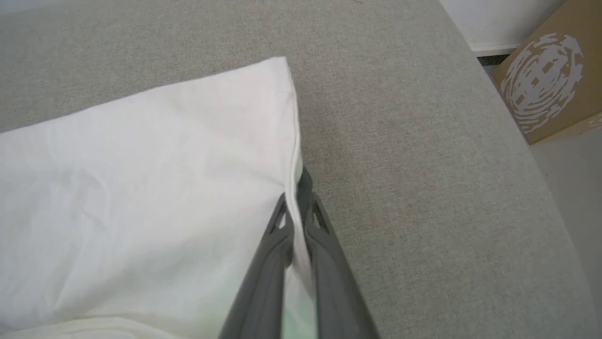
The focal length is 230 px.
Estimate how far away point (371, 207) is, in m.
0.162
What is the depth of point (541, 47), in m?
0.514
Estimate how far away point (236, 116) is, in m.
0.166
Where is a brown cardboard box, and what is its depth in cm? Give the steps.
Location: (546, 89)
Edges: (546, 19), (546, 141)
Size in pixels = 141 - 19 = 122 px
True size ≈ 28.6 cm
Distance = focal length · true size / size in pixels = 230 · 28.6 / 122 = 53.9 cm
